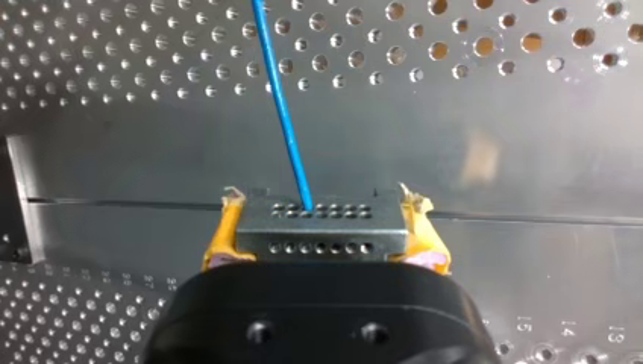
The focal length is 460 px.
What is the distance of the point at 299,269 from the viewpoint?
0.088 metres

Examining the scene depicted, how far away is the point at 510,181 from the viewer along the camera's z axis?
21.8 cm

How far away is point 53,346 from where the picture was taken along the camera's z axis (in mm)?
376

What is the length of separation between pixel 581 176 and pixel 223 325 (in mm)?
189

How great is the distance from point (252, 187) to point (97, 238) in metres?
0.140

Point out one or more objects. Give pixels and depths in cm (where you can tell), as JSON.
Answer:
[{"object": "grey rectangular multi-hole connector", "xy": [319, 244], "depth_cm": 11.3}, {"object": "thin blue cable", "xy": [279, 97]}]

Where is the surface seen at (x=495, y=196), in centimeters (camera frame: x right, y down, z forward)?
(8.3, 0.1, 22.2)

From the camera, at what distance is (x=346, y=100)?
0.241 metres

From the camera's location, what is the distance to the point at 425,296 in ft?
0.265

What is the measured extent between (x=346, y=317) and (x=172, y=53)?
0.808 feet

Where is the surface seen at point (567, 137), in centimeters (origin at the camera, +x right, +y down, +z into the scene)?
(10.9, -2.6, 20.5)

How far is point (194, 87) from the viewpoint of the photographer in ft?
0.904

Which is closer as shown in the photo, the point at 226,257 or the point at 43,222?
the point at 226,257

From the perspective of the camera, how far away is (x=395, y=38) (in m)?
0.226

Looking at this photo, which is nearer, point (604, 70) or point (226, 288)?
point (226, 288)

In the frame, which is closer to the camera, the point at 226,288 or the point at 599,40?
the point at 226,288

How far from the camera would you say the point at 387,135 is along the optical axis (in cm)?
23.6

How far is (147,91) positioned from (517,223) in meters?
0.230
